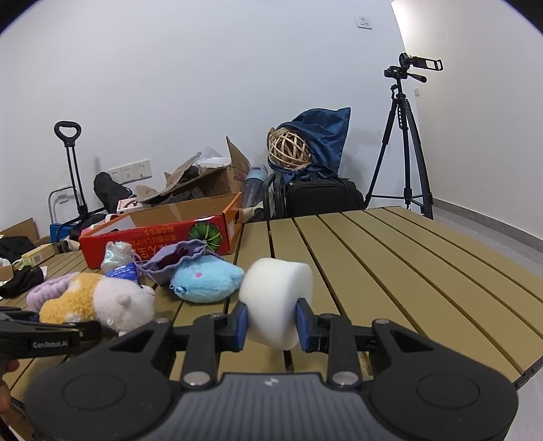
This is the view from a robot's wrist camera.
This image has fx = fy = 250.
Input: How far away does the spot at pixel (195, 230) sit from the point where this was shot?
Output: Roughly 40.8 centimetres.
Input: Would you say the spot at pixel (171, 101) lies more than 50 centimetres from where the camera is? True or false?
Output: true
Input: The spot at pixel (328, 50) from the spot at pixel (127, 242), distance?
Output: My estimate is 124.2 centimetres.
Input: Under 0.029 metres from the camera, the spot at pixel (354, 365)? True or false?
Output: false
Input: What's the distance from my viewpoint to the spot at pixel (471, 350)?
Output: It's 14.8 centimetres away.
